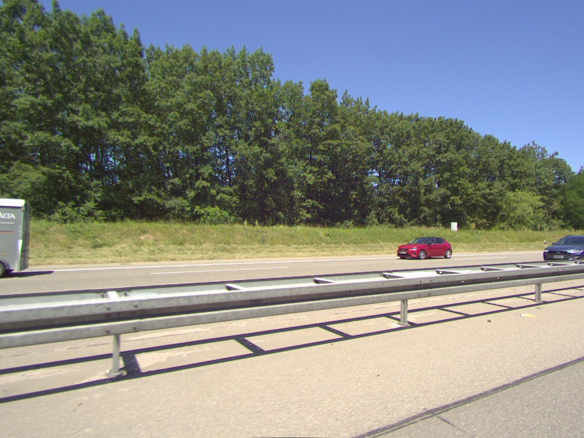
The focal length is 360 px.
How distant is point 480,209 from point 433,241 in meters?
55.0

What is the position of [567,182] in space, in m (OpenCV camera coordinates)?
(56.83, -7.18, 74.08)

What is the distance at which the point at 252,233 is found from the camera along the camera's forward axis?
27.7 metres

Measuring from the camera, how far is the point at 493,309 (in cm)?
649

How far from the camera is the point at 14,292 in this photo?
8362mm

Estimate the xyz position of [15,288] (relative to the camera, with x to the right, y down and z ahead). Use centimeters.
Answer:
(-692, 168, 898)

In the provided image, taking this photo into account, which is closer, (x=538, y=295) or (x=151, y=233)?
(x=538, y=295)

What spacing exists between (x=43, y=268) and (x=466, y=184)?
59.6 m

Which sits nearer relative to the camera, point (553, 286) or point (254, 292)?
point (254, 292)

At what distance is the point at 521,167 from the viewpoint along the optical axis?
70.2 m

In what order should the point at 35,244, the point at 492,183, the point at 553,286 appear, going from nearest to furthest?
the point at 553,286 < the point at 35,244 < the point at 492,183

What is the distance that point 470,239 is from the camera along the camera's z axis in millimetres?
39503

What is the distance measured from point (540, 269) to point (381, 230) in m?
27.7

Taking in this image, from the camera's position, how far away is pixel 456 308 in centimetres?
645

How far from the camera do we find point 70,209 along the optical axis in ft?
43.8

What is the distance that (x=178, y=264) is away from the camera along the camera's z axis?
55.5 ft

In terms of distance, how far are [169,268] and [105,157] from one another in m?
32.1

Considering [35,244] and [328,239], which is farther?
[328,239]

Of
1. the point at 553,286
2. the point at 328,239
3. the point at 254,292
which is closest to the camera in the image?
the point at 254,292

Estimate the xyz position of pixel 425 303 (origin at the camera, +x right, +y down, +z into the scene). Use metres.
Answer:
(2.55, 1.55, 6.85)

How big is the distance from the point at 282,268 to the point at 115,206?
28637mm

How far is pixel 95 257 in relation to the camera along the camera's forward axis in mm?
19813

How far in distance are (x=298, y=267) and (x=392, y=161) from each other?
38.7m
